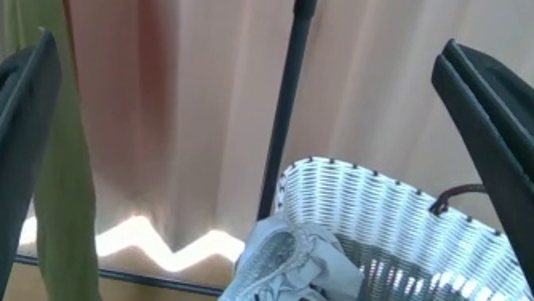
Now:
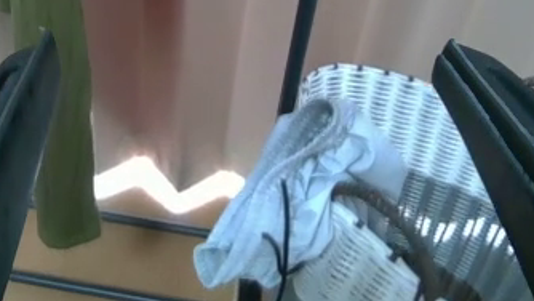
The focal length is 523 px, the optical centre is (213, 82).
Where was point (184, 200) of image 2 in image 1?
[179, 260]
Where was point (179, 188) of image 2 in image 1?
[174, 248]
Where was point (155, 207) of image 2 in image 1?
[152, 265]
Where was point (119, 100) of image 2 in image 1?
[119, 168]
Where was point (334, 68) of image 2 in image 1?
[309, 161]
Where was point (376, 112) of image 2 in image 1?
[346, 199]
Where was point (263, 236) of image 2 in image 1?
out of view
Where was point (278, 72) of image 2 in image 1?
[264, 149]
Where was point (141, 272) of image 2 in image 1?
out of view
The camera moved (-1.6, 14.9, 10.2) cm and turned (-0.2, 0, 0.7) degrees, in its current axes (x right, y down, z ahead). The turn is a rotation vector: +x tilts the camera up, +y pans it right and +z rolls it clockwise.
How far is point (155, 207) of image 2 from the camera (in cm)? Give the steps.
Match in image 1: (152, 265)
Lens distortion: small
Corrected for the turn = (152, 265) rotated by (0.2, 0, -0.7) degrees = (154, 264)
Disparity in y = 264 − 207 = 57 px
Pixels from centre = 264 − 82 = 182 px
Depth = (focal length × move down − pixels from centre × move ahead) ÷ disparity = (523 × 14.9 − 182 × 10.2) ÷ 57 = (7792.7 − 1856.4) ÷ 57 = 5936.3 ÷ 57 = 104.1 cm
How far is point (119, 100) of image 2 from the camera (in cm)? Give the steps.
Match in image 1: (119, 168)
Lens distortion: small
Corrected for the turn = (119, 168) rotated by (0.2, 0, -0.7) degrees = (120, 167)
Disparity in y = 167 − 100 = 67 px
Pixels from centre = 167 − 82 = 85 px
Depth = (focal length × move down − pixels from centre × move ahead) ÷ disparity = (523 × 14.9 − 85 × 10.2) ÷ 67 = (7792.7 − 867) ÷ 67 = 6925.7 ÷ 67 = 103.4 cm
